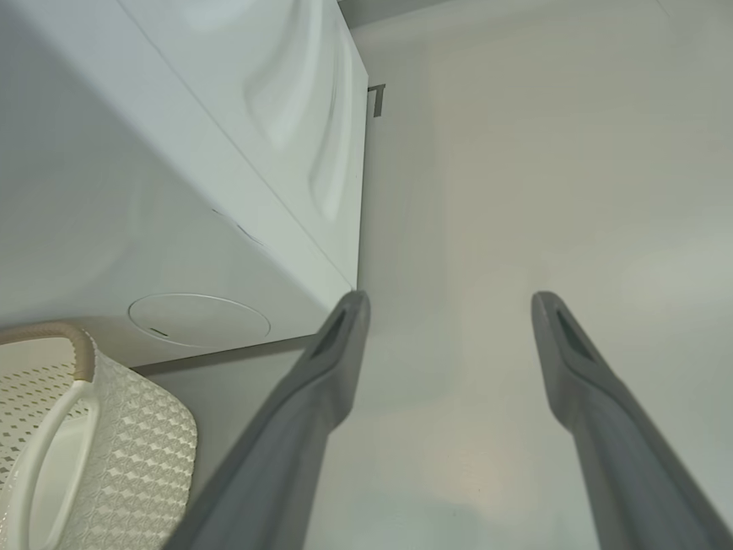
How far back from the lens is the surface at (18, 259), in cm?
29.6 cm
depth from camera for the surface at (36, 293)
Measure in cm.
32.7 cm
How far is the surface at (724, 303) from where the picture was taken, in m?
0.288 m
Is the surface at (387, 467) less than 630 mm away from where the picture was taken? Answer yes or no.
yes
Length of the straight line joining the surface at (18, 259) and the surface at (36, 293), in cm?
4.1 cm
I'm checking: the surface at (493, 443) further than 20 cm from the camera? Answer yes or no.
yes
